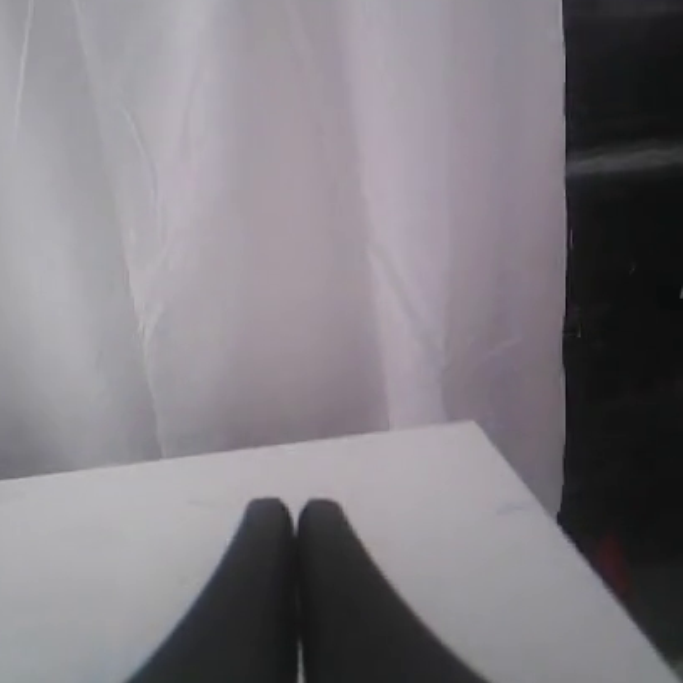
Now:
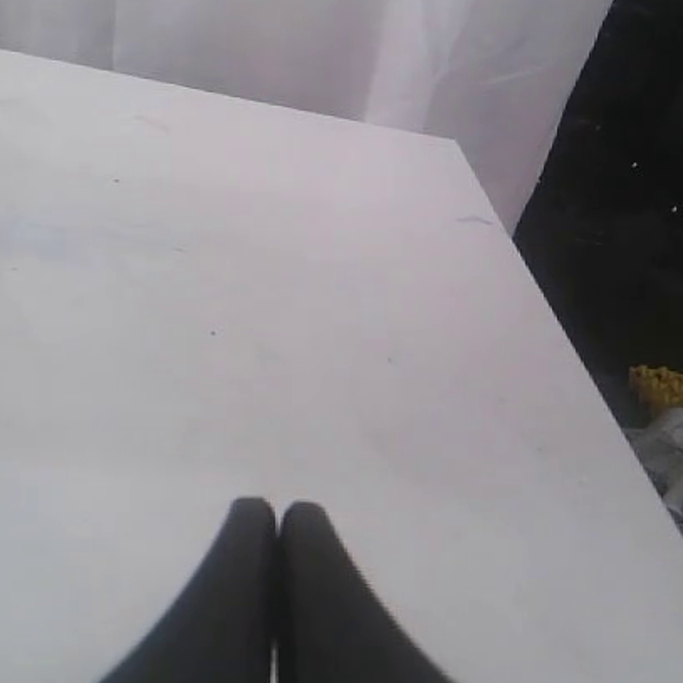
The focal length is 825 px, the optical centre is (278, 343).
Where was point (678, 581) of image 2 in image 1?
out of view
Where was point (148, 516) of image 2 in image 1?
out of view
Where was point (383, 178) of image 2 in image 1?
[418, 491]
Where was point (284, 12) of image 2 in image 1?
[292, 359]
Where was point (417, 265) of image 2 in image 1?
[471, 583]
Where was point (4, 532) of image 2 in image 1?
out of view
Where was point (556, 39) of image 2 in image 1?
[532, 308]
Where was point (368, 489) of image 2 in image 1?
out of view
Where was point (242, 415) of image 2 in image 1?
out of view
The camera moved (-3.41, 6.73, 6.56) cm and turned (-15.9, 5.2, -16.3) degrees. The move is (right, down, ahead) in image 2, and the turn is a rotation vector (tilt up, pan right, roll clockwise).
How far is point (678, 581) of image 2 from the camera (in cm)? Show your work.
Same point in image 1: out of view, so can't triangulate
Depth ~ 31.1 cm
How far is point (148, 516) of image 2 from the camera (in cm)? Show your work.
Same point in image 1: out of view, so can't triangulate
Depth ~ 28.6 cm
